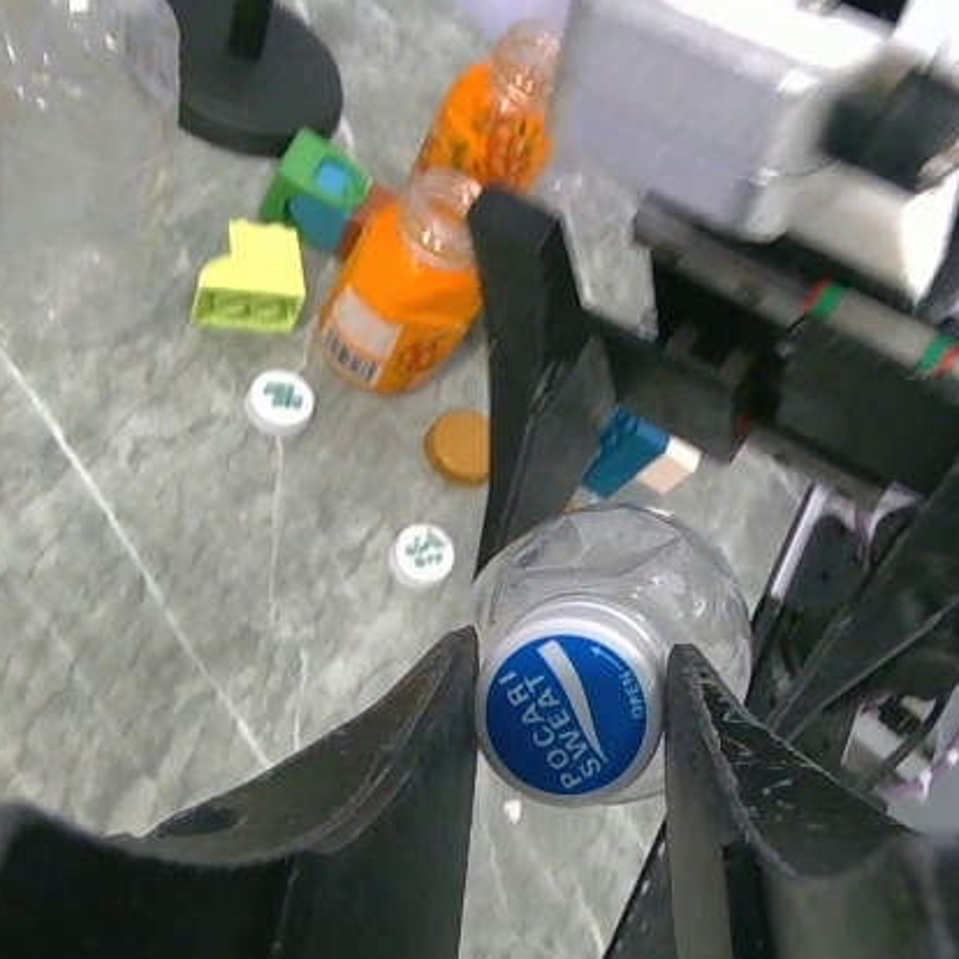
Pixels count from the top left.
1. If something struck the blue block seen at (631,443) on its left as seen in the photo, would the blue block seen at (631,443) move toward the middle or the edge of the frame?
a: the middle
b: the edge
b
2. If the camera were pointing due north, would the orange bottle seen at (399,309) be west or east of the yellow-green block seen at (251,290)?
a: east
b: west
a
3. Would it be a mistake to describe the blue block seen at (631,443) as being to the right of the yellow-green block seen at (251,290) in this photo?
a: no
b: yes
a
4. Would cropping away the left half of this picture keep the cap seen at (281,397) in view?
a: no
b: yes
a
